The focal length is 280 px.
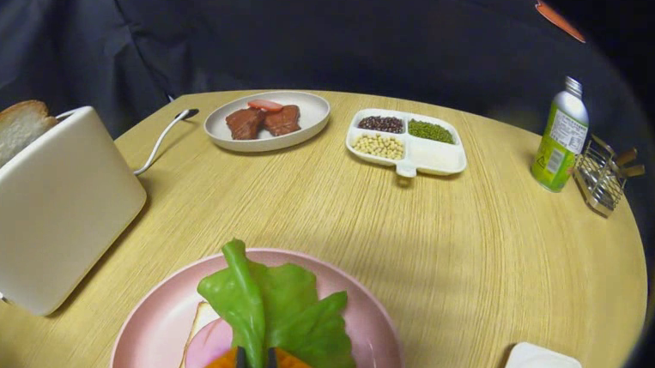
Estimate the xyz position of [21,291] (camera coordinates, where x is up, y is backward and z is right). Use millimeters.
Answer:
(-98, -122, -280)

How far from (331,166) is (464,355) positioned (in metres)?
0.28

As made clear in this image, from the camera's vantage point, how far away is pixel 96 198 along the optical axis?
21.5cm

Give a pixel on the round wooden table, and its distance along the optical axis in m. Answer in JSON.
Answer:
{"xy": [456, 262], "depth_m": 0.235}

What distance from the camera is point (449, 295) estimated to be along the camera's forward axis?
20.7cm

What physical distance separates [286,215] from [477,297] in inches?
8.27

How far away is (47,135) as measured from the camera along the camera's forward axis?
0.15 m

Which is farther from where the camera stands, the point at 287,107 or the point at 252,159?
the point at 287,107

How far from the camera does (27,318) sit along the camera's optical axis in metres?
0.15

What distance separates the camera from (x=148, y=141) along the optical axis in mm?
479

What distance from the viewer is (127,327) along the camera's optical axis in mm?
137

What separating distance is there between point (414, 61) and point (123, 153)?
660 mm

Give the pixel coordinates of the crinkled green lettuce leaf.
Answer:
(282, 313)

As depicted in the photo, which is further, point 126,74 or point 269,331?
point 126,74

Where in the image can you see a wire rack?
(602, 174)

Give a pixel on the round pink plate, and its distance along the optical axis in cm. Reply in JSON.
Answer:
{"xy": [146, 347], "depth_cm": 14.0}

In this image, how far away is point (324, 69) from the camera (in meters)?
0.67

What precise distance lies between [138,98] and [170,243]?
87.6 cm

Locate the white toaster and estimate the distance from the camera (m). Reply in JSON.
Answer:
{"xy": [46, 215], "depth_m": 0.156}

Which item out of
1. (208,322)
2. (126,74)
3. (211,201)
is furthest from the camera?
(126,74)

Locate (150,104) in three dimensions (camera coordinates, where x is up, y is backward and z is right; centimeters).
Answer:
(38.0, -86.6, -61.8)

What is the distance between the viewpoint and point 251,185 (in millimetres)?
333
